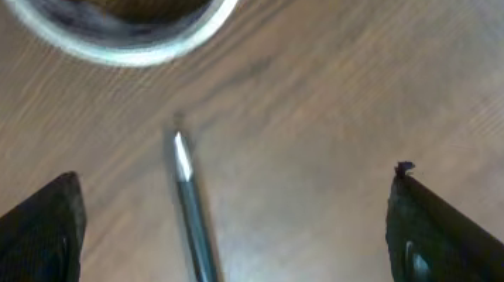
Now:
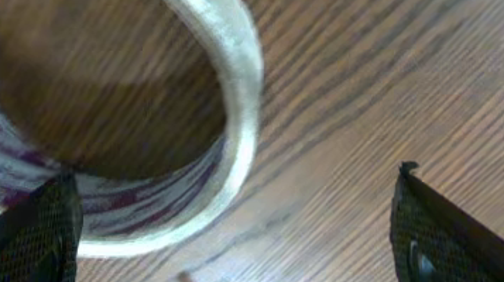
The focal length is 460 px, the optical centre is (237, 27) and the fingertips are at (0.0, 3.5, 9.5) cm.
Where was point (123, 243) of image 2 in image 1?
[140, 50]
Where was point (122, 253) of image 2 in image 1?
[139, 60]
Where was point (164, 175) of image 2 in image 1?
[174, 20]
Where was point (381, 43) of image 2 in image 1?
out of view
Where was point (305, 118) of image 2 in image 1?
out of view
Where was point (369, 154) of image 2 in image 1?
[335, 10]
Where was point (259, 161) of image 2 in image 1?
[249, 12]
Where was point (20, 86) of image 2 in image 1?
out of view
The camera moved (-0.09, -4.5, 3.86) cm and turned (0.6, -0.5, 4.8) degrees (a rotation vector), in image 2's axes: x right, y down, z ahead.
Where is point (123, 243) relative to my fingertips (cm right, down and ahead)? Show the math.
Match in image 1: (140, 50)
Lens distortion: small
With the camera's turn undone = (140, 50) rotated by (-0.6, 0.5, -4.8) degrees = (147, 63)
Shift in y = 63 - 243 = -180 px
Pixels from centre = 63 - 27 = 36 px
Depth = (focal length · move down - pixels from centre · move ahead) / shift = (460 · (-4.5) - 36 · 3.86) / (-180) = (-2070 - 138.96) / (-180) = -2208.96 / (-180) = 12.3 cm
Right of the camera = (x - centre x) · depth / focal length = (123 - 237) · 12.3 / 460 = -3.0 cm
Down from the camera = (y - centre y) · depth / focal length = (243 - 27) · 12.3 / 460 = 5.8 cm
Offset = (right, down, depth) - fingertips = (-3.0, 5.8, 12.3) - (0.0, 3.5, 9.5) = (-3.0, 2.3, 2.8) cm
Between the fingers? no
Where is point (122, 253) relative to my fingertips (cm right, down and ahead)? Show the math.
Match in image 1: (139, 60)
Lens distortion: small
With the camera's turn undone = (139, 60) rotated by (-0.6, 0.5, -4.8) degrees = (146, 73)
Shift in y = 73 - 253 = -180 px
Pixels from centre = 73 - 27 = 46 px
Depth = (focal length · move down - pixels from centre · move ahead) / shift = (460 · (-4.5) - 46 · 3.86) / (-180) = (-2070 - 177.56) / (-180) = -2247.56 / (-180) = 12.5 cm
Right of the camera = (x - centre x) · depth / focal length = (122 - 237) · 12.5 / 460 = -3.1 cm
Down from the camera = (y - centre y) · depth / focal length = (253 - 27) · 12.5 / 460 = 6.1 cm
Offset = (right, down, depth) - fingertips = (-3.1, 6.1, 12.5) - (0.0, 3.5, 9.5) = (-3.1, 2.6, 3.0) cm
Between the fingers? no
